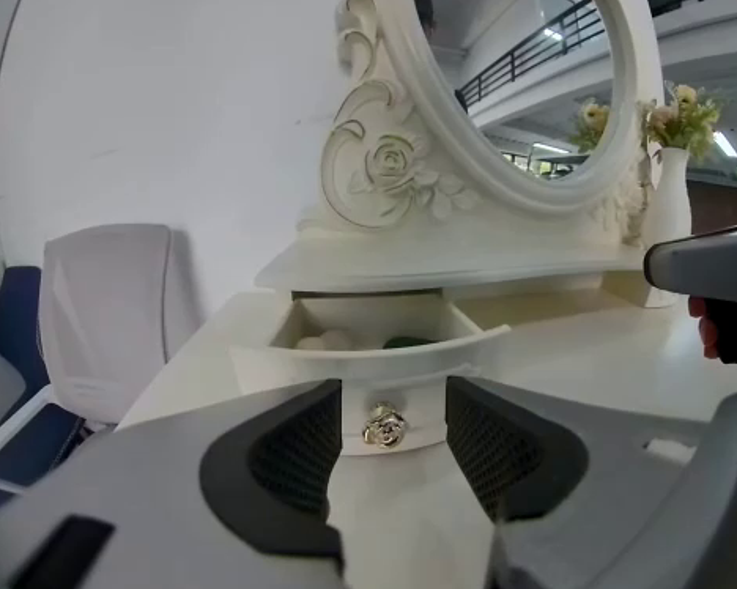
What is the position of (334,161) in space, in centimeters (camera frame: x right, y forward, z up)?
(-4.3, 25.0, 15.3)

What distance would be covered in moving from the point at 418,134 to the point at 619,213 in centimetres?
41.6

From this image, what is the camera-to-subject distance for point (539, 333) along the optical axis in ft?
0.824

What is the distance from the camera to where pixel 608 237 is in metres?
0.305

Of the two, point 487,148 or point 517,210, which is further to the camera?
point 517,210

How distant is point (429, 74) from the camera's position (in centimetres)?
19.8

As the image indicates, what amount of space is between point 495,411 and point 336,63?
0.395 m

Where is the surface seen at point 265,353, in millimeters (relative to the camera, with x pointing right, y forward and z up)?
(-56, 126, -33)

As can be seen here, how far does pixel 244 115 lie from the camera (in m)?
0.262

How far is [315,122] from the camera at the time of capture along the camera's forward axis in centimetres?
26.9

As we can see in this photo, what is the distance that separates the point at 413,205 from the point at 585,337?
10.99 inches

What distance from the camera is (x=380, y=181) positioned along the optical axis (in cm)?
25.6

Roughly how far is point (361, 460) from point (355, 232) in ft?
0.771

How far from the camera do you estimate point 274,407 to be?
0.273 feet

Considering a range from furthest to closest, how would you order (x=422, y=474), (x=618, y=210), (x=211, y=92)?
1. (x=618, y=210)
2. (x=211, y=92)
3. (x=422, y=474)

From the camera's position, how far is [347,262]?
217 mm

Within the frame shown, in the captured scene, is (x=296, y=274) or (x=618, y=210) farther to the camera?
(x=618, y=210)
